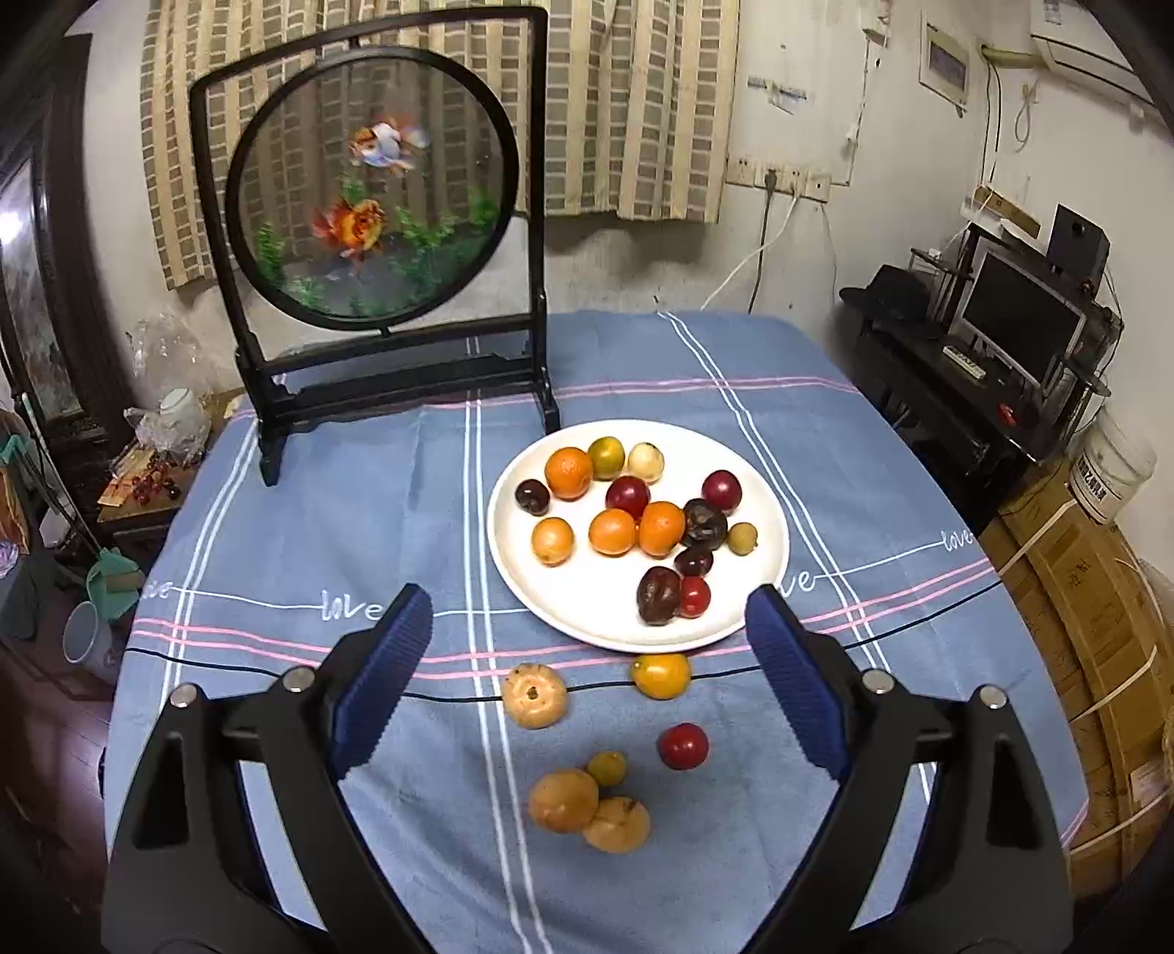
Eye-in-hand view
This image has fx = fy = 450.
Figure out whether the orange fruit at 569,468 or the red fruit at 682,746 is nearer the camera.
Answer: the red fruit
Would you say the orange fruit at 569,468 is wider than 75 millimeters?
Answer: nope
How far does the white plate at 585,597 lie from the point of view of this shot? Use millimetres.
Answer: 342 millimeters
